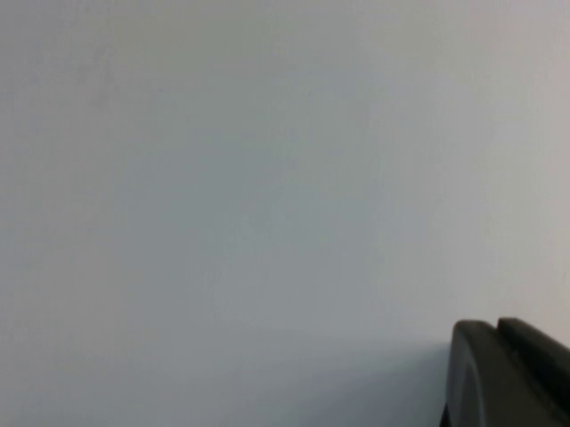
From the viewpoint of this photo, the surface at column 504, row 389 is 8.1 centimetres away.
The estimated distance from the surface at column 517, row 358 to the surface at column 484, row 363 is 0.6 centimetres.
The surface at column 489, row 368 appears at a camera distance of 8.8 centimetres.
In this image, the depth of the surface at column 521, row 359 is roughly 9.2 centimetres.
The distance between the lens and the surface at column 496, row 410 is 7.5 centimetres.
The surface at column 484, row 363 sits 9.0 centimetres from the camera.
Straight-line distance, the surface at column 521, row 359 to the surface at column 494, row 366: 0.7 centimetres.
